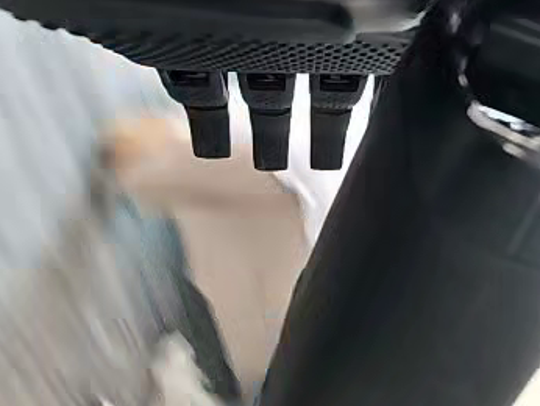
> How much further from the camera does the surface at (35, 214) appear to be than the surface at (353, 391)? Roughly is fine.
76cm
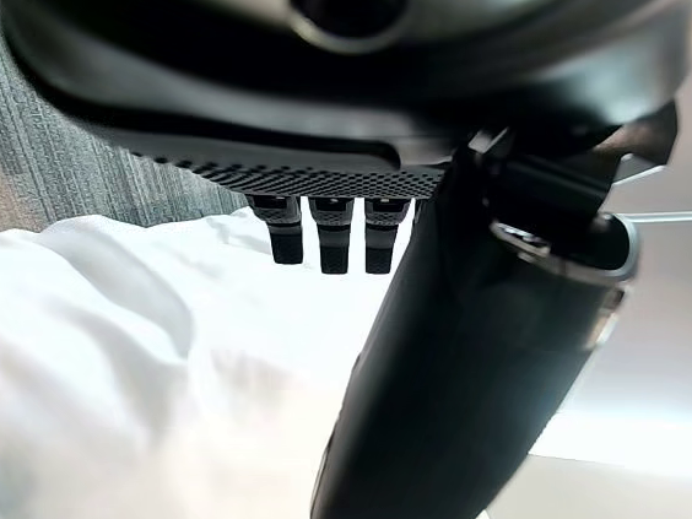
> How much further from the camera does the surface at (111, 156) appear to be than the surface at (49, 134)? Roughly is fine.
11cm
